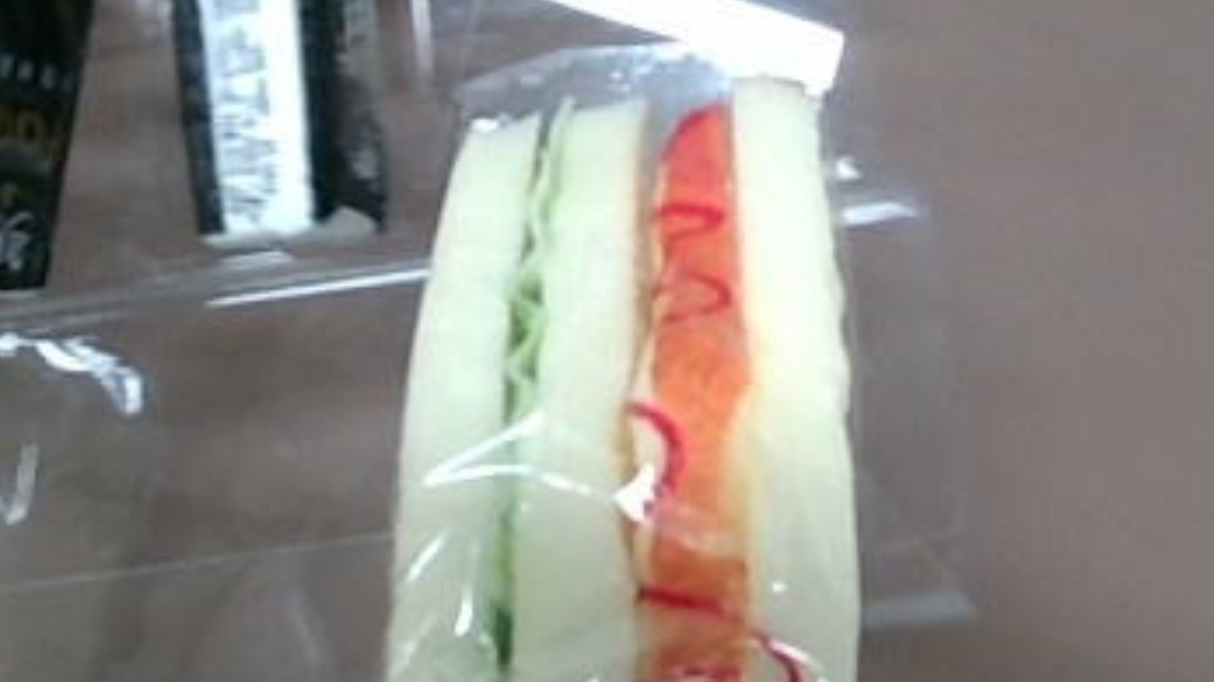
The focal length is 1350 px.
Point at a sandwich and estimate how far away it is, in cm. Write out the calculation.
Pixel: (624, 641)
Opposite edges: (389, 648), (850, 669)
Size in pixels = √((850 - 389)² + (669 - 648)²) = 461 px
Real size ≈ 4.6 cm
Depth = focal length × real size / size in pixels = 1350 × 4.6 / 461 = 13.5 cm
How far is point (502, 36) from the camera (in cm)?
37.3
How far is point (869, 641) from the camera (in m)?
0.39
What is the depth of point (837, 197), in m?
0.38
